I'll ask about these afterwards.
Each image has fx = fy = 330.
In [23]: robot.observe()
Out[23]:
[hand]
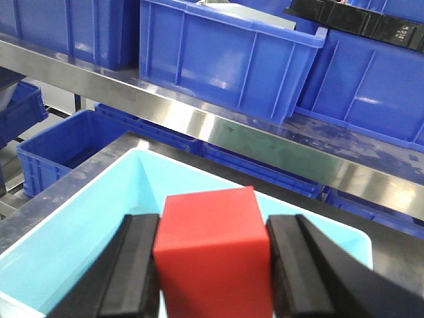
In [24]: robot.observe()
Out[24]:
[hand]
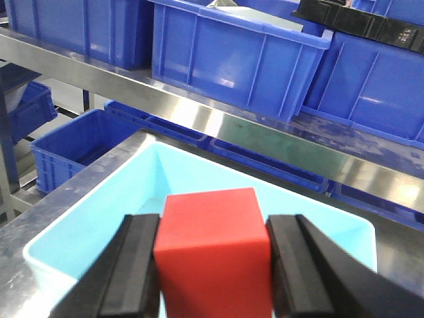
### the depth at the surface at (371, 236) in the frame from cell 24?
393 mm

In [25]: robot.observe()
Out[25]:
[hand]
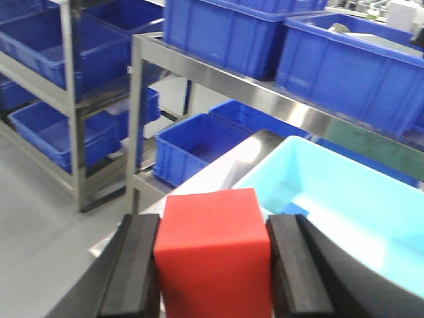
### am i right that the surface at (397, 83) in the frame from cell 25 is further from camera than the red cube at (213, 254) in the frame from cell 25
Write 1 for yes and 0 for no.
1

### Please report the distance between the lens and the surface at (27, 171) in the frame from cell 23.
987 mm

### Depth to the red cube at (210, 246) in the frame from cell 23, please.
91 mm

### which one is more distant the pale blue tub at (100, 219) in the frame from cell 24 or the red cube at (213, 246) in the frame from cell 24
the pale blue tub

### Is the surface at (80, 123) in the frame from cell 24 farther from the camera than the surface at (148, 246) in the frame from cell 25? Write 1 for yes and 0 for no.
1

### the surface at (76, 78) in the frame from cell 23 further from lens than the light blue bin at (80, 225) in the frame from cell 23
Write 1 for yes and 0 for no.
1

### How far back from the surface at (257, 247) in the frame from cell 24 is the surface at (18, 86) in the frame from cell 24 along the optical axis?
1124 mm

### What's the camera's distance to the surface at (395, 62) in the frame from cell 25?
694 mm

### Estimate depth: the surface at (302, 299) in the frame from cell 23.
73 mm

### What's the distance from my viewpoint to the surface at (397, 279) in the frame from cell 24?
489 mm

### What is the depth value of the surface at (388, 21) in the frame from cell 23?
584 mm

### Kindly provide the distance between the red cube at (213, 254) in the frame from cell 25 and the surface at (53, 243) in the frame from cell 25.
1499 mm

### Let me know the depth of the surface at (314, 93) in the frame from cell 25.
810 mm

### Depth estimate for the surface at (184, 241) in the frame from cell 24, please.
96 mm

